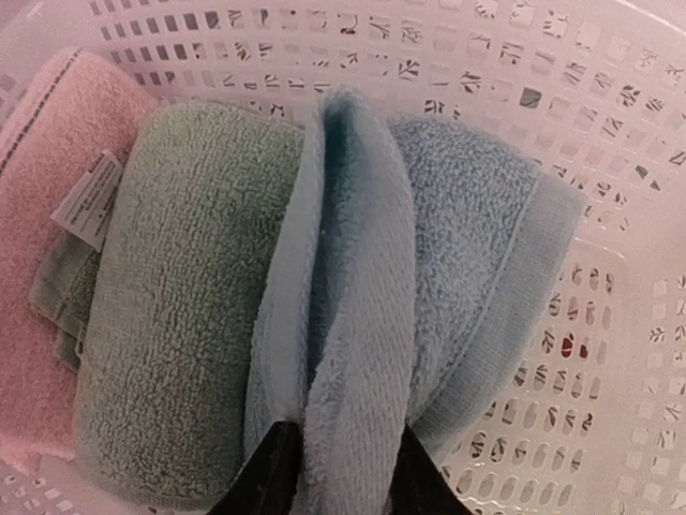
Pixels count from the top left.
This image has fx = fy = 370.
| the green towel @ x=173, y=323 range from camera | 0.094 meters |
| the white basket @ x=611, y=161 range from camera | 0.105 meters |
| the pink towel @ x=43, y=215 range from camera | 0.100 meters |
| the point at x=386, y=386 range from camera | 0.071 meters |
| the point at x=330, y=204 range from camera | 0.095 meters |
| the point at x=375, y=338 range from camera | 0.075 meters |
